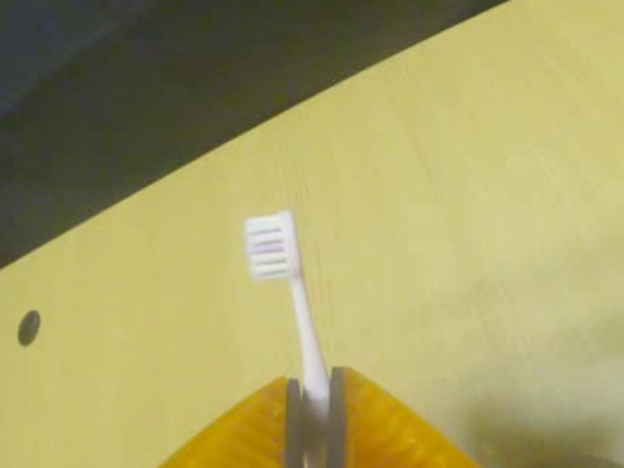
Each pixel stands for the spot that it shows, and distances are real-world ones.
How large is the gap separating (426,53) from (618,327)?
35.0cm

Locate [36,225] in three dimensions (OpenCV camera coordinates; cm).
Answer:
(-45.7, -1.3, 75.6)

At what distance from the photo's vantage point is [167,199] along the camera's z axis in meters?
0.589

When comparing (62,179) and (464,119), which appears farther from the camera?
(62,179)

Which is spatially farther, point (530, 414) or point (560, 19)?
point (560, 19)

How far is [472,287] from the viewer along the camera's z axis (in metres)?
0.321

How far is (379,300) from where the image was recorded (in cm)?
35.6

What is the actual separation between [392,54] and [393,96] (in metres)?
0.071

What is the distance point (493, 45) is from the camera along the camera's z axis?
42.0cm

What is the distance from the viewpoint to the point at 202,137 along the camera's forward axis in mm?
593

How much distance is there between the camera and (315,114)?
513mm

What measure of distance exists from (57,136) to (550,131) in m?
0.562

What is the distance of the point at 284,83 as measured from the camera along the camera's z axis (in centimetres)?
52.6

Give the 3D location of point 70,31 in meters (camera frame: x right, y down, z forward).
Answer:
(-0.254, -0.241, 0.452)

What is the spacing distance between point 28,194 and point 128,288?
0.304 meters

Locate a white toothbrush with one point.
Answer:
[282, 247]

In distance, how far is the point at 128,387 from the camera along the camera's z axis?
45.3 centimetres

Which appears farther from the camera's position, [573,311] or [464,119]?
[464,119]
